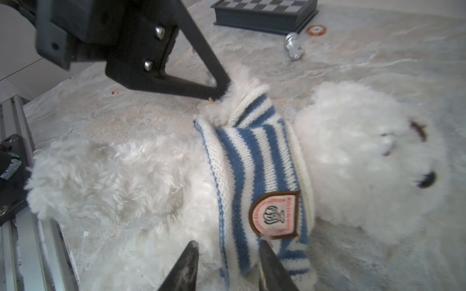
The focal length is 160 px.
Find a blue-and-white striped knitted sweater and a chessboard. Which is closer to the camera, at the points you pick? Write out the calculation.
Blue-and-white striped knitted sweater: pixel (250, 152), depth: about 11.6 cm
Chessboard: pixel (275, 16), depth: about 36.7 cm
Depths: 11.6 < 36.7
Closer: blue-and-white striped knitted sweater
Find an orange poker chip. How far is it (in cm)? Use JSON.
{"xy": [316, 29], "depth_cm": 36.6}
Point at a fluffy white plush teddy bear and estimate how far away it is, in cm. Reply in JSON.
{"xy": [372, 149], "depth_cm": 11.1}
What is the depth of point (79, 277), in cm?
18.8
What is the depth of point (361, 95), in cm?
12.8
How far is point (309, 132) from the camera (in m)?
0.134
